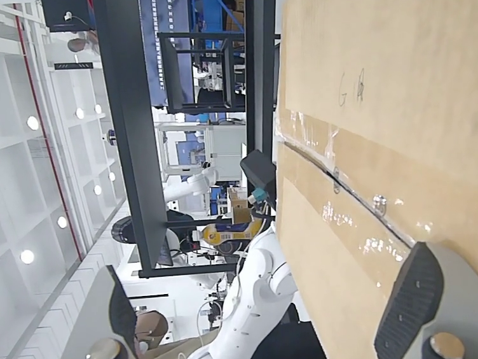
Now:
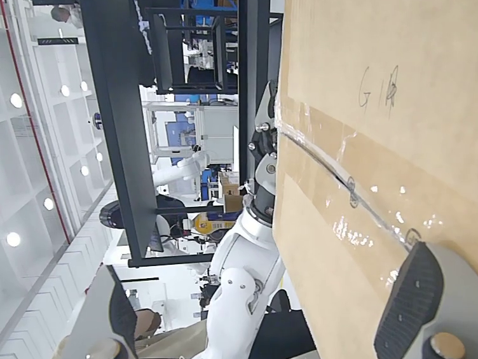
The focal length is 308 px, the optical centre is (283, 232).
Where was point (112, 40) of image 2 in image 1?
[126, 62]
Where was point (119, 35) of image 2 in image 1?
[133, 58]
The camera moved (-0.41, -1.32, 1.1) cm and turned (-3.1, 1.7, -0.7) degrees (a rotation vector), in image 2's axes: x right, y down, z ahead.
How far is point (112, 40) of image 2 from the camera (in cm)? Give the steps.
Same point in image 1: (126, 62)
Lens distortion: too large to triangulate
Estimated depth ≈ 64.2 cm
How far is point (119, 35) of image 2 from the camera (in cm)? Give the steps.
Same point in image 1: (133, 58)
Lens distortion: too large to triangulate
Estimated depth ≈ 68.6 cm
